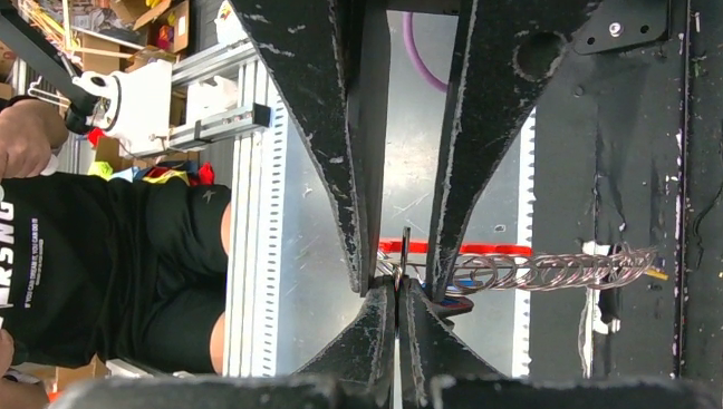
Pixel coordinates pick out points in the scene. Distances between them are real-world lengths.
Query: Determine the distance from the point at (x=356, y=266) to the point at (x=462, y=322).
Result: 352 millimeters
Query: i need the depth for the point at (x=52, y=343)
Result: 909 millimeters
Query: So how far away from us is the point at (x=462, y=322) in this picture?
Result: 447 millimeters
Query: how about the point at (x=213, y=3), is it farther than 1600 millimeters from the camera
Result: Yes
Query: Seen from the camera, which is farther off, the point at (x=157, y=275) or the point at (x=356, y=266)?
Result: The point at (x=157, y=275)
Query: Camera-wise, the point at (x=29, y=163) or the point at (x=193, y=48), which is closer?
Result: The point at (x=29, y=163)
